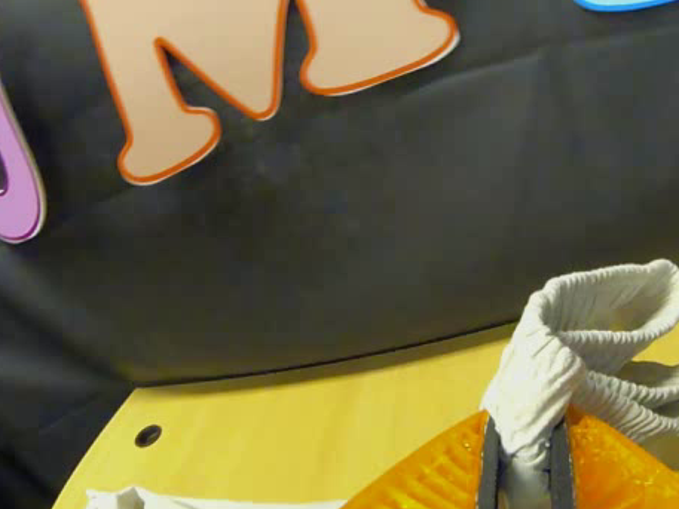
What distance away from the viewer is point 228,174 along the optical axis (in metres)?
0.48

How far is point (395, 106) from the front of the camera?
413mm

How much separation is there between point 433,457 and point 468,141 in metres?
0.37

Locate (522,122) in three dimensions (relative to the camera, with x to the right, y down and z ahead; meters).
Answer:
(0.163, -0.139, 0.396)

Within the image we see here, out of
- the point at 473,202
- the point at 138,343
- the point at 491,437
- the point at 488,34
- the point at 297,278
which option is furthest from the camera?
the point at 138,343

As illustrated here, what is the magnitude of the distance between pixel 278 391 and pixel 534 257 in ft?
1.23

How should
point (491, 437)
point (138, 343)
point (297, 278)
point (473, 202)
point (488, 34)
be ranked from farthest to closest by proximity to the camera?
point (138, 343)
point (297, 278)
point (473, 202)
point (488, 34)
point (491, 437)

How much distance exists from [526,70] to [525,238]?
19.3cm

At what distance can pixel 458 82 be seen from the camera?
0.39 meters

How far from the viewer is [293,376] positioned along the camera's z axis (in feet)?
2.02

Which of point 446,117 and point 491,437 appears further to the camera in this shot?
point 446,117

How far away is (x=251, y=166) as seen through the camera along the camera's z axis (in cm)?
47.5

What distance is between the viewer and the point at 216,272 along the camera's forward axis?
561 millimetres

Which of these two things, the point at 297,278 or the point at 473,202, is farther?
the point at 297,278

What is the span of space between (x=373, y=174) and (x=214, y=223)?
19.4 cm

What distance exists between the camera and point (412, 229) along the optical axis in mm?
478

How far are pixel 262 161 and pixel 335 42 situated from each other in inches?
5.88

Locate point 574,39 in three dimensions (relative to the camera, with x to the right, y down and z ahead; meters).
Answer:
(0.196, -0.221, 0.345)

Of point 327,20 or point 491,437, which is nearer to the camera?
point 491,437

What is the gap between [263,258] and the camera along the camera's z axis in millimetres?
535

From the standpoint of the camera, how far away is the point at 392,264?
50.5cm

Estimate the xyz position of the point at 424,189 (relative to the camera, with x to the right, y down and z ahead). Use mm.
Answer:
(81, -72, 452)

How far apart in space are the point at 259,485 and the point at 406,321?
0.28 meters
